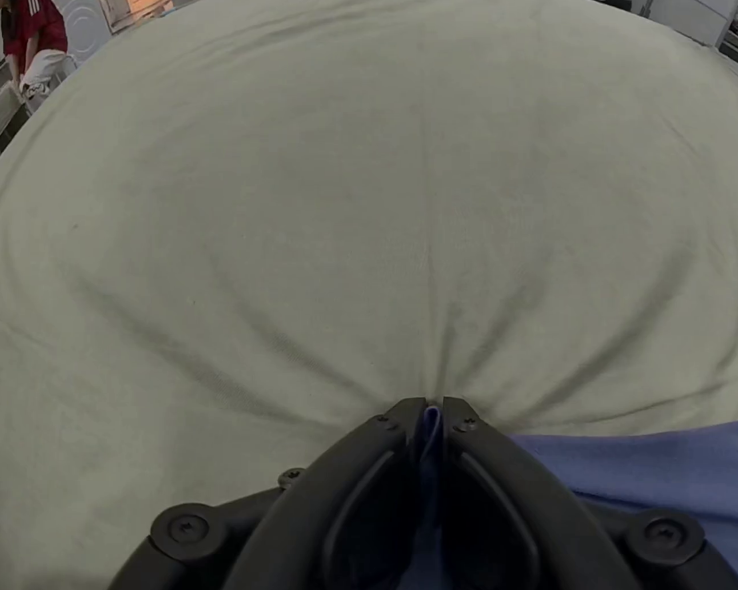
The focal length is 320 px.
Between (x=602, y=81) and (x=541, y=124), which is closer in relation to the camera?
(x=541, y=124)

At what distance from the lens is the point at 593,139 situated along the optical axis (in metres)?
0.143

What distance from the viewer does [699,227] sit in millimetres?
112

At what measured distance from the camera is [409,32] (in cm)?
22.3

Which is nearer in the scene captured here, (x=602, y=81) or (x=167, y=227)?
(x=167, y=227)

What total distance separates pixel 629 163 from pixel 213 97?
11.12 inches

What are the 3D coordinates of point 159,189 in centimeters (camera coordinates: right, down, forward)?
(-11.9, -5.3, 15.3)

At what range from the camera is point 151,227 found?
0.141 meters

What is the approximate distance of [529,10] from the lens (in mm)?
272

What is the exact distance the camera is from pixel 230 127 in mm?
171

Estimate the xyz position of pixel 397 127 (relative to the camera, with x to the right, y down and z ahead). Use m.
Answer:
(0.012, -0.088, 0.155)

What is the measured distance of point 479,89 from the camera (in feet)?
0.556

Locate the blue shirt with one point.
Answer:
(433, 423)

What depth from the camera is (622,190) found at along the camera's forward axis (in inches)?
4.90

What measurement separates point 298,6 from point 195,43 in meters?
0.138

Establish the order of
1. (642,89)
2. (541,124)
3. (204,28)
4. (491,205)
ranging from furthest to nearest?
(204,28) → (642,89) → (541,124) → (491,205)

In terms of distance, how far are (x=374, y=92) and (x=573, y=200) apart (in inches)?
5.23

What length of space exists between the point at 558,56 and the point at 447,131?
0.594 ft
